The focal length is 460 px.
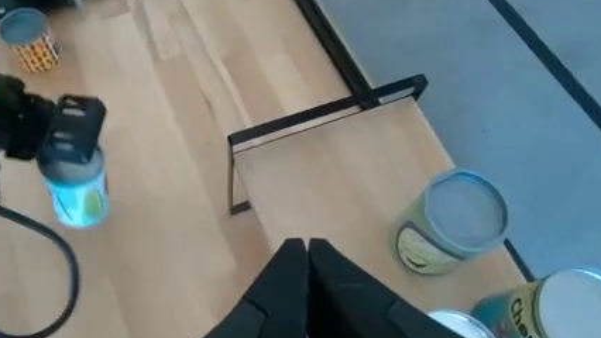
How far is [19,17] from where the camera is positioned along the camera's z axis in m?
0.59

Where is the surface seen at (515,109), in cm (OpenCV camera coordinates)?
(78.5, -21.9, 177.6)

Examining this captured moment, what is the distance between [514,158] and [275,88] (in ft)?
4.24

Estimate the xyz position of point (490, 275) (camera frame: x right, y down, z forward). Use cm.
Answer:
(16.1, 9.2, 40.6)

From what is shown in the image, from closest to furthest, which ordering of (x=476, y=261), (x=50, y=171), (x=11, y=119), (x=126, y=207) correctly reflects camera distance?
(x=11, y=119) → (x=50, y=171) → (x=476, y=261) → (x=126, y=207)

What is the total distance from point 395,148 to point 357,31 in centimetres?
150.9

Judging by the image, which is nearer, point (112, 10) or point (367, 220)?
point (367, 220)

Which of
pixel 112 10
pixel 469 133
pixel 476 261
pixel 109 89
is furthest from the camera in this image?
pixel 469 133

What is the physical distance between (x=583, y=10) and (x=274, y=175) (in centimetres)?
213.4

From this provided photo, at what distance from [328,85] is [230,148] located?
29.3 cm

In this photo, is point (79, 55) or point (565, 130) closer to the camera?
point (79, 55)

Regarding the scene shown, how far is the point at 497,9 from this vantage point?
2004mm

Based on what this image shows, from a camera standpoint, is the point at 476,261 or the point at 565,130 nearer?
the point at 476,261

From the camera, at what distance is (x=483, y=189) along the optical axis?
0.36 meters

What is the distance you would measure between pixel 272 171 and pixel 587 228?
152.3 centimetres

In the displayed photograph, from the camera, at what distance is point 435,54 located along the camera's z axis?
1.85 metres

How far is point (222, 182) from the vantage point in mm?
573

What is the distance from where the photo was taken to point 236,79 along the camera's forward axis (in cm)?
64.7

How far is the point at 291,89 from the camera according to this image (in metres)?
0.65

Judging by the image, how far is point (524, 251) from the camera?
1.52 m

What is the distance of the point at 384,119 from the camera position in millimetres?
462

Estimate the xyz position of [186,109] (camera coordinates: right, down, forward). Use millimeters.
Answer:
(-156, -82, 616)

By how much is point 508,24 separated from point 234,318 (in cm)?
217.5
